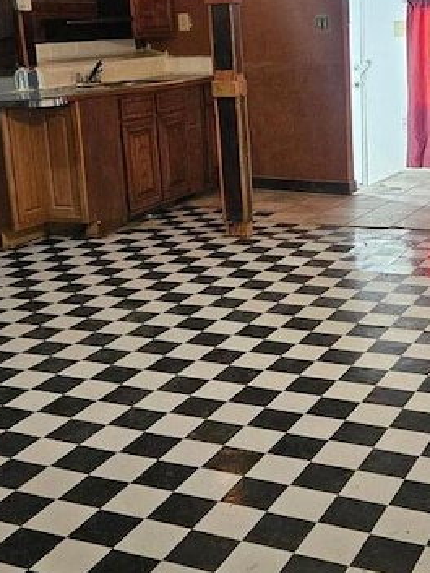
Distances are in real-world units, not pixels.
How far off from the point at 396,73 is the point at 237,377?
748cm

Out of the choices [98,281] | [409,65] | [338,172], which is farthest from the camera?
[409,65]

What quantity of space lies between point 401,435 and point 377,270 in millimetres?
2102

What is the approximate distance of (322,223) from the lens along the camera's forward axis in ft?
20.8

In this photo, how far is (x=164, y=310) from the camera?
15.3 feet

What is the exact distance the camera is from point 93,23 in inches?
278

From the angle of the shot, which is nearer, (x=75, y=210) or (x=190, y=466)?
(x=190, y=466)

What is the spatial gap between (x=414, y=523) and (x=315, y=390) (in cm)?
101

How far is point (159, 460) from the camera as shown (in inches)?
122

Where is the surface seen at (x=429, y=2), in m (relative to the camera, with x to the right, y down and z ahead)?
(2.32, -3.08, 9.53)

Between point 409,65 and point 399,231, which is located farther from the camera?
point 409,65

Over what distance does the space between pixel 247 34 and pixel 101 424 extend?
480 centimetres

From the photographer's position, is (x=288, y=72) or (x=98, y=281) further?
(x=288, y=72)

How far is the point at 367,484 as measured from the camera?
284cm

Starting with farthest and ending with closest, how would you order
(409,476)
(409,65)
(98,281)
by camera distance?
(409,65)
(98,281)
(409,476)

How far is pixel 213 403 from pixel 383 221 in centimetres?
313

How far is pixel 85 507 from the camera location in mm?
2850

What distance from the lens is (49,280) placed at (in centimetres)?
537

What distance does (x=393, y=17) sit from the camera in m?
9.99

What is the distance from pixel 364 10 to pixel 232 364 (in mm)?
7390

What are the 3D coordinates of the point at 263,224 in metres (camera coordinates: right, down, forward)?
(0.35, -0.44, 6.39)

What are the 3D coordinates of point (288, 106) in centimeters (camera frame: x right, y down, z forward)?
(61, -149, 736)

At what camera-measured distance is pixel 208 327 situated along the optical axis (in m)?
4.37
